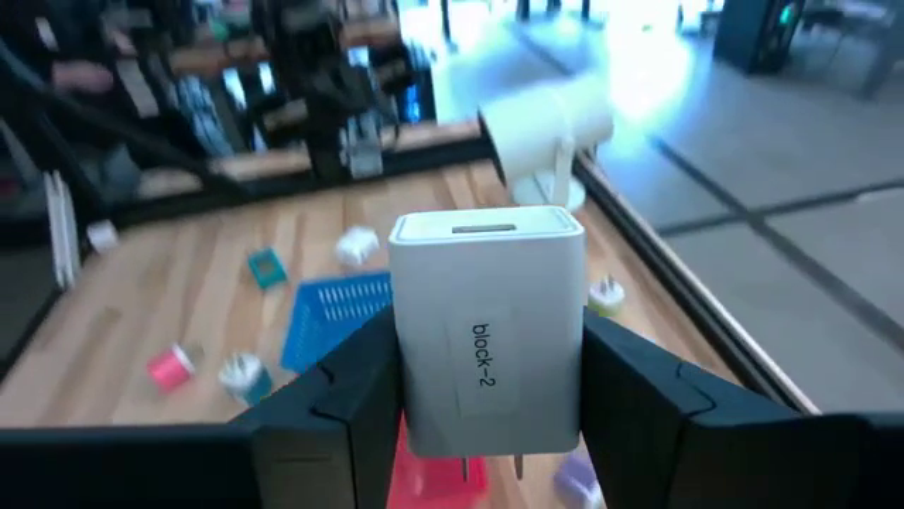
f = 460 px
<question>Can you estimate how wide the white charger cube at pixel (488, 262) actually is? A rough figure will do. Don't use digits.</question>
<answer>thirty-five millimetres</answer>
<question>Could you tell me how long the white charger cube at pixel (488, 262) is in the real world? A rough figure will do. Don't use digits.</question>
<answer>fifty-two millimetres</answer>
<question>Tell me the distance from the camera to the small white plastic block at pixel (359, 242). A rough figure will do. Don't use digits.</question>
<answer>five hundred eighty-five millimetres</answer>
